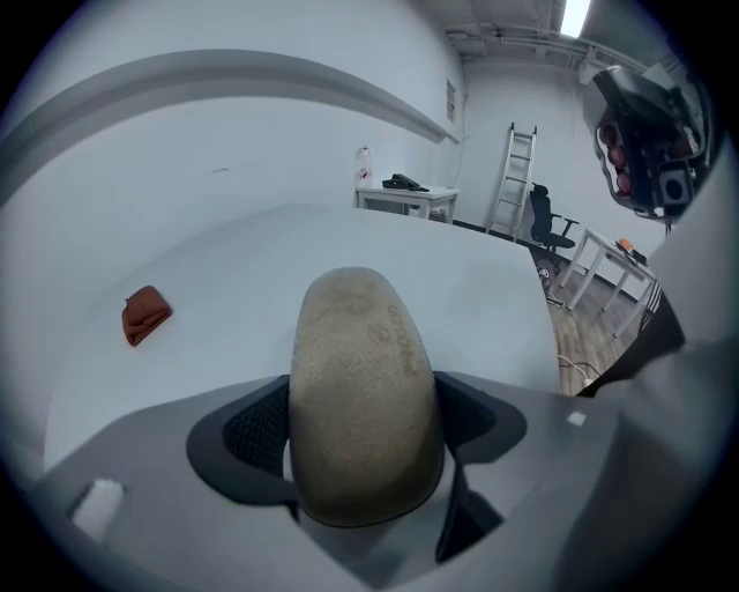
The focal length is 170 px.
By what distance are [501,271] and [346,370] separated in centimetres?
30.7

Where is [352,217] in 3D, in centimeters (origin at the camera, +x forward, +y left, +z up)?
(50.6, 5.1, 23.5)

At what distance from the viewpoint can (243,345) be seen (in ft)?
0.493

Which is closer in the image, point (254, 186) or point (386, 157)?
point (254, 186)

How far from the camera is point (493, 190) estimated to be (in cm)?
213.5

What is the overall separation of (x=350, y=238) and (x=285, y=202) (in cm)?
70.6

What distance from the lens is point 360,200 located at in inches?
46.68

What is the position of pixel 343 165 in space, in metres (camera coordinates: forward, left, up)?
(0.975, 0.168, 0.837)

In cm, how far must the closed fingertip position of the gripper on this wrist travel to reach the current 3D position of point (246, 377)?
11.5

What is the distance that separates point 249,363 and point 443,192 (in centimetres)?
138.2

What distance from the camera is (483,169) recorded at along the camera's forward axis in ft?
6.795

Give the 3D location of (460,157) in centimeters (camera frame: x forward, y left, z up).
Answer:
(217.0, -144.5, 218.5)

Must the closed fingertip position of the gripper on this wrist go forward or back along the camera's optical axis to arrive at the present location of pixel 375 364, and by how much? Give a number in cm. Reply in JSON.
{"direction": "back", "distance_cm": 4.3}

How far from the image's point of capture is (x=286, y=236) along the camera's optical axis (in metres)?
0.400

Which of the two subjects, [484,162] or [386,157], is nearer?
[386,157]

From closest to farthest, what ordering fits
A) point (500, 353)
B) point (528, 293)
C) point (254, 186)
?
point (500, 353) < point (528, 293) < point (254, 186)

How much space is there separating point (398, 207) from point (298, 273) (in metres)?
1.573

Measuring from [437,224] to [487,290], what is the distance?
29.4 centimetres

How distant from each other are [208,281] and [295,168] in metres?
0.826

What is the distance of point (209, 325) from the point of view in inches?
6.60

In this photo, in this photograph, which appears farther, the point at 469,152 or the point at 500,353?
the point at 469,152

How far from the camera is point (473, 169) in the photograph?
2.154 meters

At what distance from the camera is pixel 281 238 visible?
0.389 meters

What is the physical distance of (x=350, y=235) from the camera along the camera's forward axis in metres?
0.381

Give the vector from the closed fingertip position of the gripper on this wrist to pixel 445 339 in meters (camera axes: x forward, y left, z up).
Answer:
(0.045, -0.064, 0.011)

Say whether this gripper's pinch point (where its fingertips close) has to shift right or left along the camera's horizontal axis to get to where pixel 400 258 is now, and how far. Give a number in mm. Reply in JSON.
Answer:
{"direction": "right", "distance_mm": 43}

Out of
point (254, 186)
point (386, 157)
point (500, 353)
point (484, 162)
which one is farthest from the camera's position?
point (484, 162)
